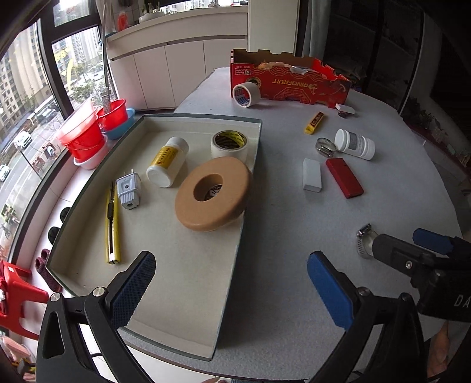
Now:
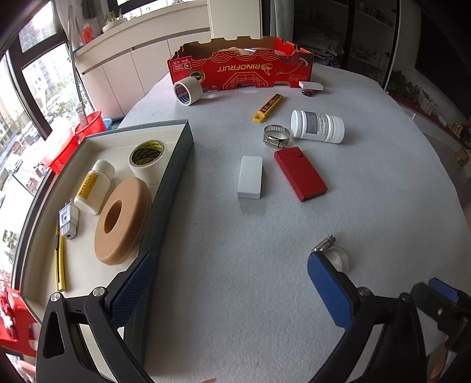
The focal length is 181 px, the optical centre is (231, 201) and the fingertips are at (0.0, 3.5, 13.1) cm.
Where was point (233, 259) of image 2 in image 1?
[304, 234]
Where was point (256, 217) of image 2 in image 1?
[317, 205]
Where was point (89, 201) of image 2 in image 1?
[169, 172]
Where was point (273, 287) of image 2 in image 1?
[332, 257]
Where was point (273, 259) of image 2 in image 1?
[331, 236]
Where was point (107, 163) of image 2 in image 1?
[184, 141]
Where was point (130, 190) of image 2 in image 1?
[229, 166]
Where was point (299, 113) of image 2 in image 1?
[344, 132]
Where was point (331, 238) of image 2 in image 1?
[369, 225]
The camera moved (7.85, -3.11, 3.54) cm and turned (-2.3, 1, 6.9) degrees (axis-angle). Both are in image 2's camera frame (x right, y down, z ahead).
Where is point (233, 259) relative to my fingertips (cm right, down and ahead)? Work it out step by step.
Same point in image 1: (304, 234)
Lens distortion: too large to triangulate
Estimated depth ≈ 15.1 cm
Right of the camera ≈ 0.2 cm
Down from the camera ≈ 5.0 cm
Offset = (right, down, depth) − fingertips = (0.2, 5.0, 15.1) − (0.0, 3.5, 13.1) = (0.2, 1.5, 2.0) cm
Between the fingers? no
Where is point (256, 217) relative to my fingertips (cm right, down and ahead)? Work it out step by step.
Same point in image 1: (317, 205)
Lens distortion: too large to triangulate
Estimated depth ≈ 17.1 cm
Right of the camera = (x − centre x) × depth ÷ focal length = (256 − 231) × 17.1 ÷ 181 = 2.4 cm
Down from the camera = (y − centre y) × depth ÷ focal length = (217 − 201) × 17.1 ÷ 181 = 1.5 cm
Offset = (right, down, depth) − fingertips = (2.4, 1.5, 17.1) − (0.0, 3.5, 13.1) = (2.4, -2.0, 4.0) cm
Between the fingers? no
